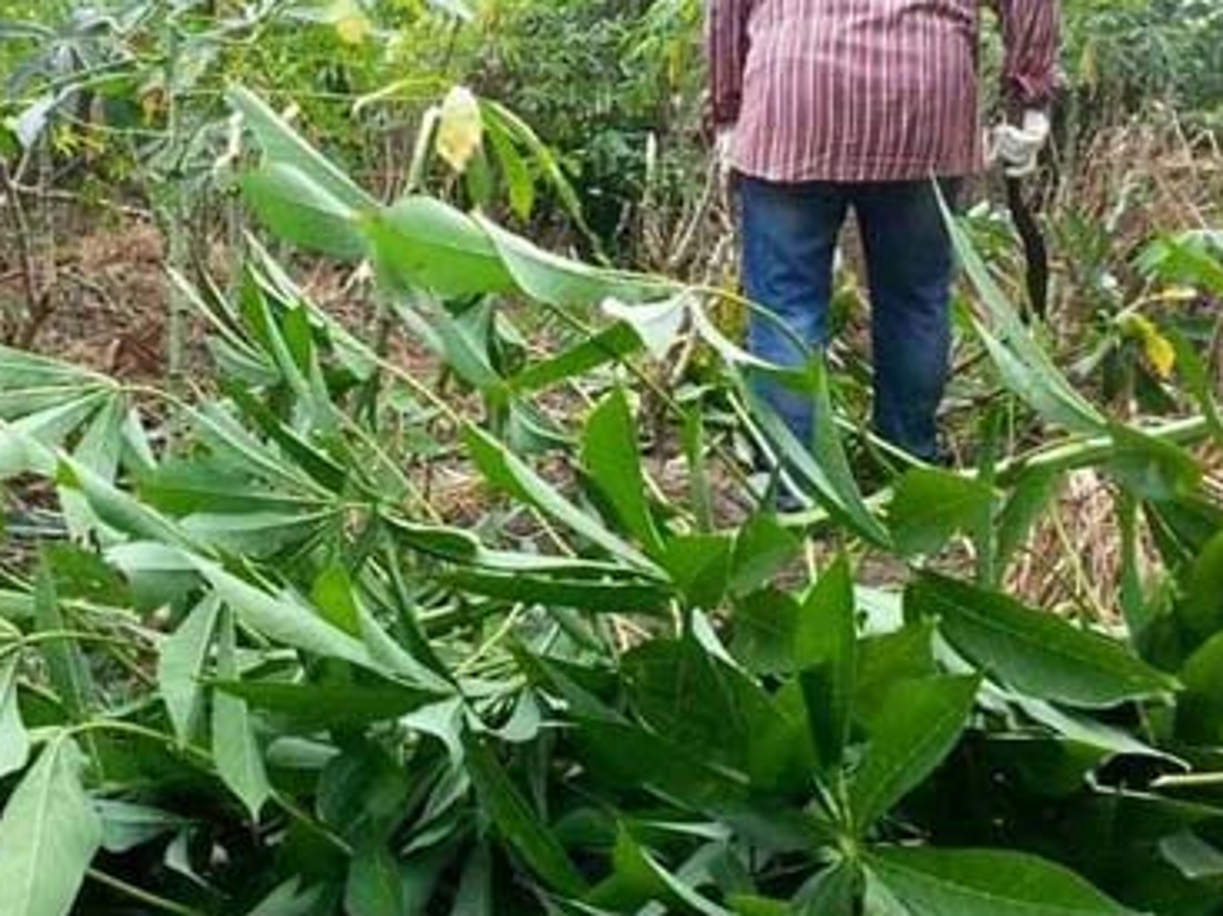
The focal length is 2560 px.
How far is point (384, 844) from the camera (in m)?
2.527
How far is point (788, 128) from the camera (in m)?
5.038
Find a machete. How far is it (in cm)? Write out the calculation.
Position in the image: (1028, 244)
Endpoints: (1018, 174), (1041, 318)
Size in the image = sqrt((1041 - 1018)^2 + (318 - 174)^2) = 146 px
Real size ≈ 26.9 cm
Distance from the camera = focal length * real size / size in the image = 2560 * 26.9 / 146 = 471.7 cm
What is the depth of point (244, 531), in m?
2.600
